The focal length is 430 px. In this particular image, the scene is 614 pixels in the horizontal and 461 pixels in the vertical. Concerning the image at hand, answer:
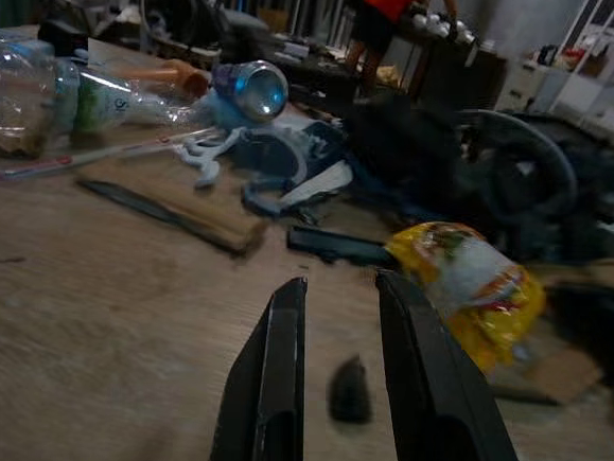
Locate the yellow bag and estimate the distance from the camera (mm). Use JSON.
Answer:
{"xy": [469, 285], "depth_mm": 251}

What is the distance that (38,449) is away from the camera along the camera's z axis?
0.507 ft

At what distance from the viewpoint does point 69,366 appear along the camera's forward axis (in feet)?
0.607

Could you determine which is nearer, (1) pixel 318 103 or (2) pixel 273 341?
(2) pixel 273 341

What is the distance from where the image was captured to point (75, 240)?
0.259m

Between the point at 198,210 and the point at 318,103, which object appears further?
the point at 318,103

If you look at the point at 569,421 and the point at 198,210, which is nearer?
the point at 569,421

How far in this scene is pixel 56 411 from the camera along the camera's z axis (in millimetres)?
168

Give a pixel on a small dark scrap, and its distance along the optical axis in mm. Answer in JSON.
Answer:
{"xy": [347, 391], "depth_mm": 211}

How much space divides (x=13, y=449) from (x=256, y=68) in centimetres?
38.6

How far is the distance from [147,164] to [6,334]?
20.8 cm

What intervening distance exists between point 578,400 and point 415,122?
0.226 metres

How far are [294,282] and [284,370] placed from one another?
0.104 feet

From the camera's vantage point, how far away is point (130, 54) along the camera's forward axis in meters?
0.687

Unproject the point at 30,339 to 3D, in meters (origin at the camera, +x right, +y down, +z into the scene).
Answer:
(-0.122, 0.048, 0.191)

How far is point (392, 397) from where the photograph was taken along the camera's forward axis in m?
0.086

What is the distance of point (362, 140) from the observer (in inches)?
15.86

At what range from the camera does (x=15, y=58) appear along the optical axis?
0.318m

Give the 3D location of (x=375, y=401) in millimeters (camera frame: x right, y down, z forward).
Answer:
(33, 82, 209)
